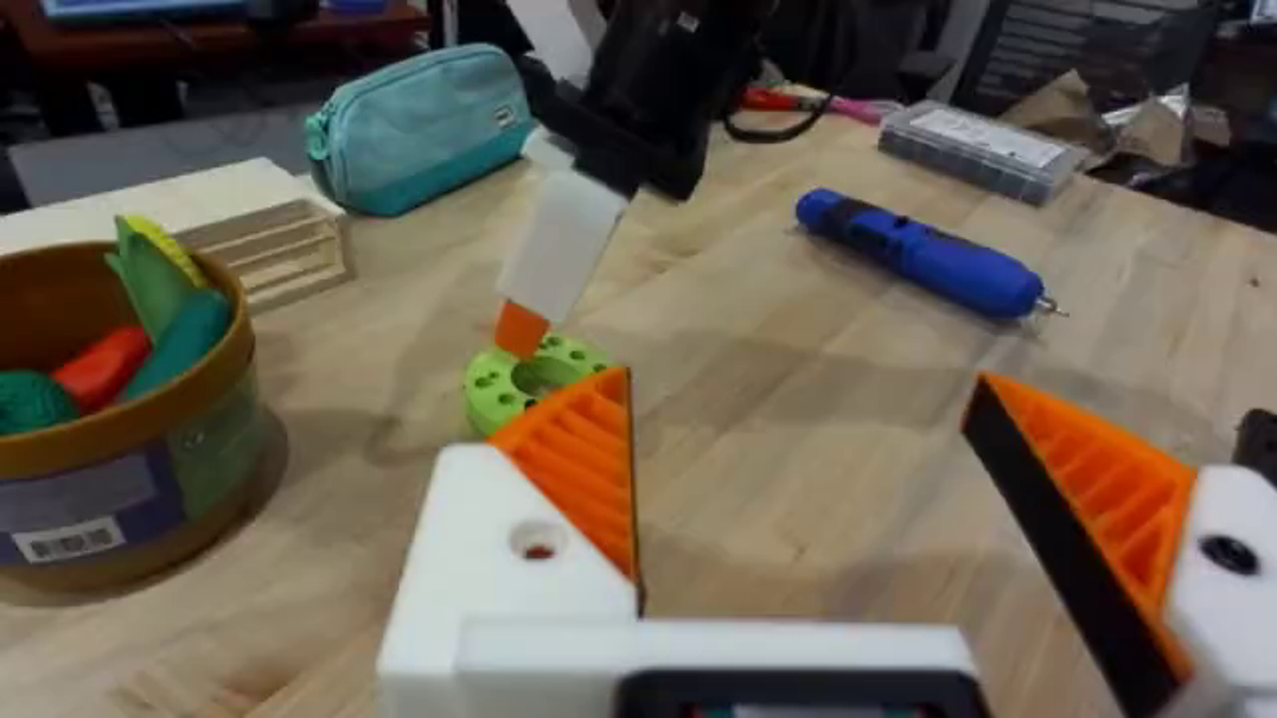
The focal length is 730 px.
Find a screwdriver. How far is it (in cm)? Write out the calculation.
Position in the image: (964, 270)
Endpoints: (803, 197), (1059, 314)
Span in the image = √((1059 - 803)² + (314 - 197)²) = 281 px
Real span ≈ 22.2 cm
Distance from the camera = focal length × real span / span in the image = 730 × 22.2 / 281 = 57.7 cm
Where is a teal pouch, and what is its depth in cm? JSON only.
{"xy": [420, 126], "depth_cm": 59.4}
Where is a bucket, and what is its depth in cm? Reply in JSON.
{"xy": [126, 481], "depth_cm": 27.2}
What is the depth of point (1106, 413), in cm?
47.8
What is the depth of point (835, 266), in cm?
59.8
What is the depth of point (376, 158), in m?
0.564
